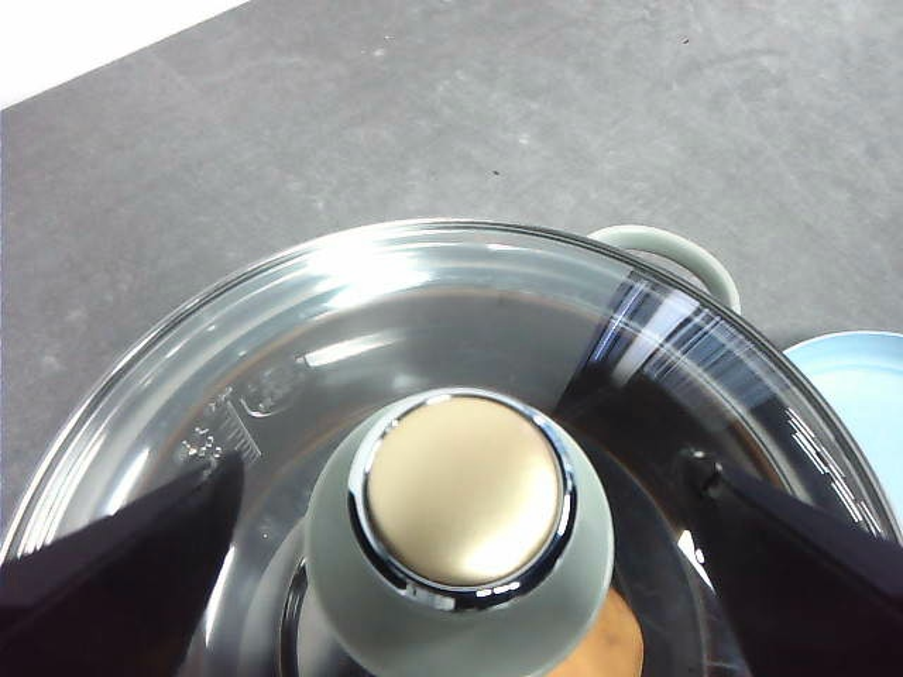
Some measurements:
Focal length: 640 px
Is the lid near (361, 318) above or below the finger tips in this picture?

The lid near (361, 318) appears above the finger tips in the picture.

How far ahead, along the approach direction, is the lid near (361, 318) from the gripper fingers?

10.4 centimetres or so.

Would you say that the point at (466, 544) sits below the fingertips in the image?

Yes.

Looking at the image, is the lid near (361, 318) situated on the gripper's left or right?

Left, I think.

